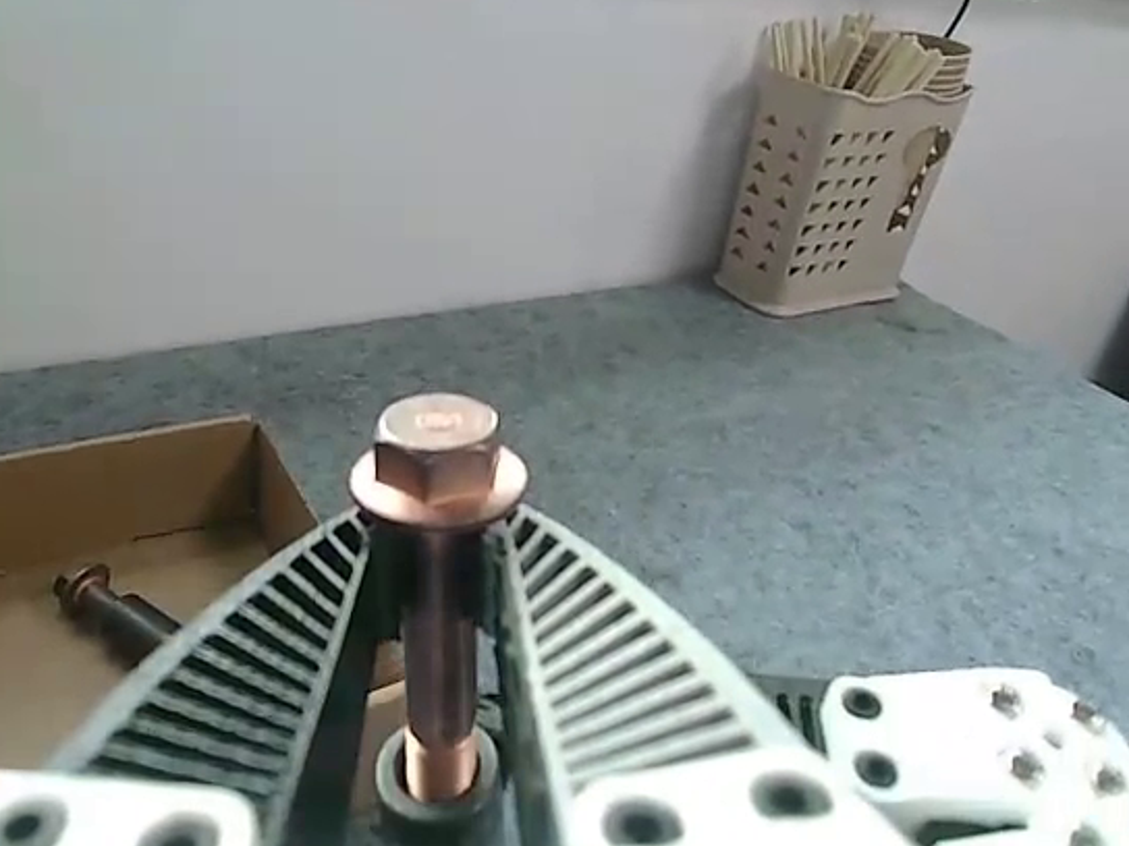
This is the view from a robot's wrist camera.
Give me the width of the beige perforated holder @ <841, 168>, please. Somewhere near 13.3 cm.
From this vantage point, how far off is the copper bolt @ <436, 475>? It's 11.4 cm away.
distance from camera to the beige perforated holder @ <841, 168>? Close to 59.6 cm.
